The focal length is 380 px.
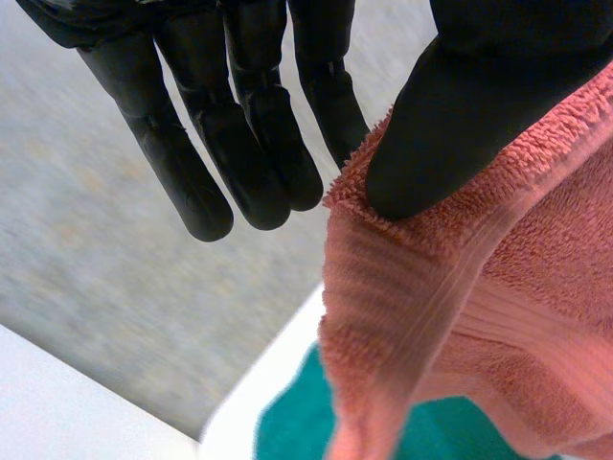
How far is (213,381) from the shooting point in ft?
2.35

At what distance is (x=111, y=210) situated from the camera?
63.0cm

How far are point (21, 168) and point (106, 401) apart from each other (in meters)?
0.40

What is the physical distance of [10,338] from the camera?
0.58 meters

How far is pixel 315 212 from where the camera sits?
74.0 centimetres

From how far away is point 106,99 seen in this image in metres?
0.61

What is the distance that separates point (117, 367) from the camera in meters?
0.66

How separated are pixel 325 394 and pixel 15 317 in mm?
518

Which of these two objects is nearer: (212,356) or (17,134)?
(17,134)

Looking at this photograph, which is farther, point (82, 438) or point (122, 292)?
point (122, 292)

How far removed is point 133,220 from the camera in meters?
0.64

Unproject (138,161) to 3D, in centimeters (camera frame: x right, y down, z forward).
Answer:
(-28.6, -12.2, 63.4)

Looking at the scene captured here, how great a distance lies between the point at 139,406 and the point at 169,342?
0.13m

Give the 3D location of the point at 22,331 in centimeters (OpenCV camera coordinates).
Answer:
(-46.8, 16.1, 61.1)

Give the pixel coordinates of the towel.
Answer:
(461,316)

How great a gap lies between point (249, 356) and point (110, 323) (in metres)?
0.26

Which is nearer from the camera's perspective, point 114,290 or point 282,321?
point 114,290

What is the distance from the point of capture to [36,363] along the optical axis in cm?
57.4
